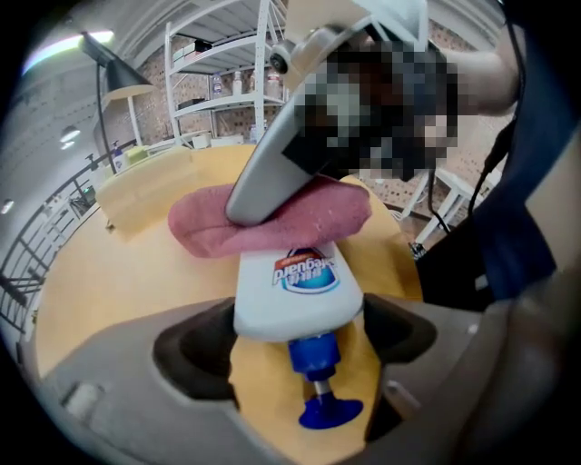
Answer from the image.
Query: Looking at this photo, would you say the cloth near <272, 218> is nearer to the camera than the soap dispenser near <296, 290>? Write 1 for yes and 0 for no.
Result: 0
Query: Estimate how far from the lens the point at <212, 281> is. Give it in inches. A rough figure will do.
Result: Approx. 5 inches
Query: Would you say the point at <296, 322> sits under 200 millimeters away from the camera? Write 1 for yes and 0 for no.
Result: 1
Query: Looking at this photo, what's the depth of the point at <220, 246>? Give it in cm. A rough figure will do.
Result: Approx. 10 centimeters
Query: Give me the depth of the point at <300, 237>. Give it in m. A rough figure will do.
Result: Approx. 0.09 meters
